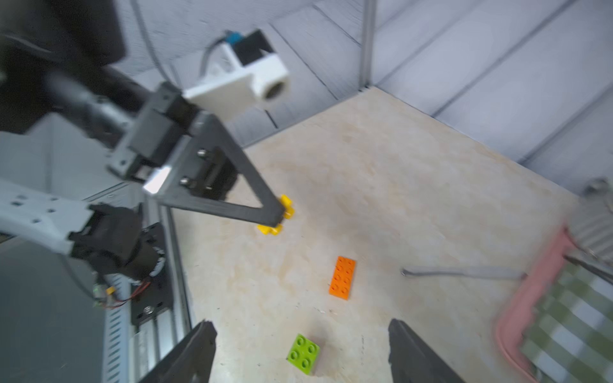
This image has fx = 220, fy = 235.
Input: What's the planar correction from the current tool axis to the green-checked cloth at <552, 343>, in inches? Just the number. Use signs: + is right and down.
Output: 12.1, 6.9
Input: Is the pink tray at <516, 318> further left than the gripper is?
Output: No.
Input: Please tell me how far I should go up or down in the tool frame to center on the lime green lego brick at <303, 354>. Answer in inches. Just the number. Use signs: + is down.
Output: 7.3
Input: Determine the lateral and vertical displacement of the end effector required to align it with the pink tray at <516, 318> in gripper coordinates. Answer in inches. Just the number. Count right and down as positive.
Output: 11.6, 7.0
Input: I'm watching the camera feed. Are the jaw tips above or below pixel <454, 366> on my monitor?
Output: Above.
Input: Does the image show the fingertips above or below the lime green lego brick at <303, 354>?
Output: Above.
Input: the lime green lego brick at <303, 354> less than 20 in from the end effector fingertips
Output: Yes.
